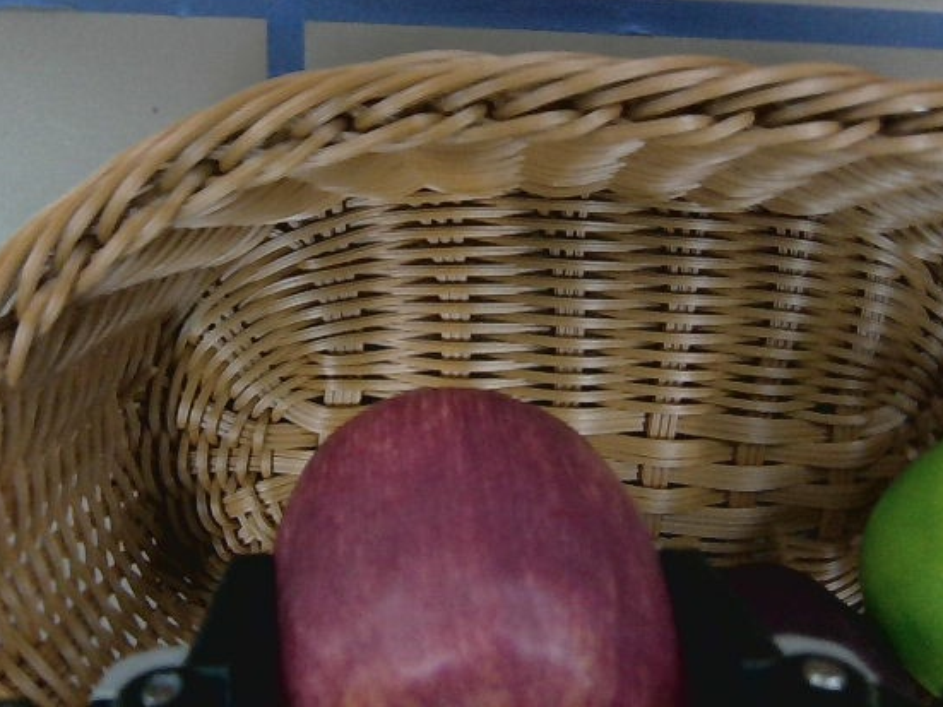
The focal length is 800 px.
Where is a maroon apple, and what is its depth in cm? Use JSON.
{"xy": [466, 560], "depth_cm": 12.3}
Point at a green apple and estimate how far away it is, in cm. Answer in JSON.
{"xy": [904, 548], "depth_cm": 21.8}
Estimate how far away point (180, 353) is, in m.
0.233
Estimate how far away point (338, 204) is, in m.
0.219
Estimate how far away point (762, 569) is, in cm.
24.5
